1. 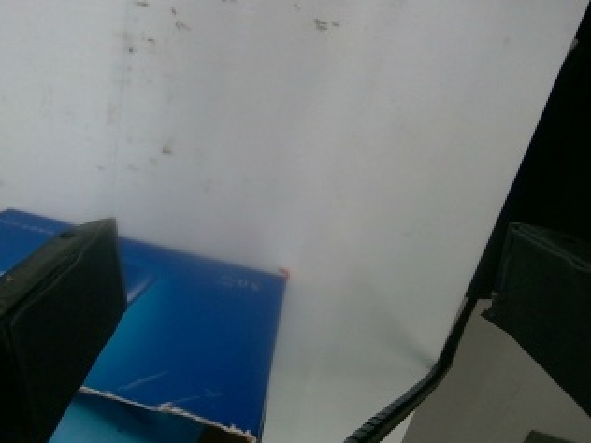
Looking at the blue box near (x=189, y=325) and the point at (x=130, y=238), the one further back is the point at (x=130, y=238).
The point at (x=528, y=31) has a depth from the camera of 27.6cm.
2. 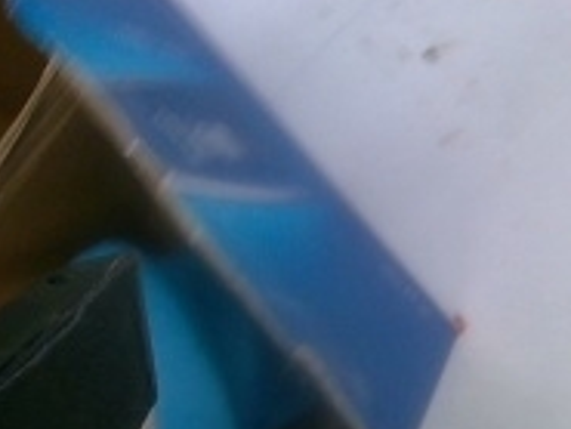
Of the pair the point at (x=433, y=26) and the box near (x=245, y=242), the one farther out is the point at (x=433, y=26).
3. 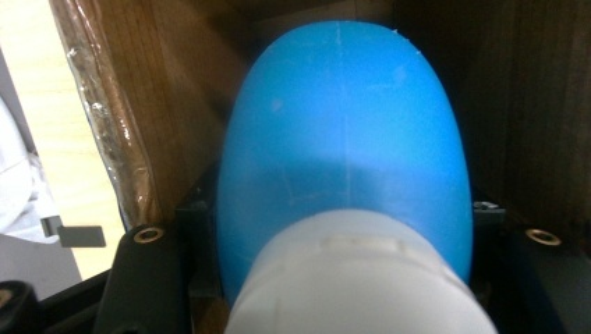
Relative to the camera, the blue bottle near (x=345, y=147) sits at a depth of 6.8cm.
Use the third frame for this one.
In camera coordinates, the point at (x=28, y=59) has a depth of 24.5cm.
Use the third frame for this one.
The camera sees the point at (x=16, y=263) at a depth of 108.2cm.
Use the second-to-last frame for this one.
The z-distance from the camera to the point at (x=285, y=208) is 26.4cm.
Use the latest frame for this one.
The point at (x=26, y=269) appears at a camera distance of 108.7cm.
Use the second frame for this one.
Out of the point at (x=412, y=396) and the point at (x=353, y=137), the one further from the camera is the point at (x=353, y=137).
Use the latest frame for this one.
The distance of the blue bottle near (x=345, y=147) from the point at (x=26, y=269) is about 146.7cm.
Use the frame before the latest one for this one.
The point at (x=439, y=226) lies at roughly 33.2cm from the camera.
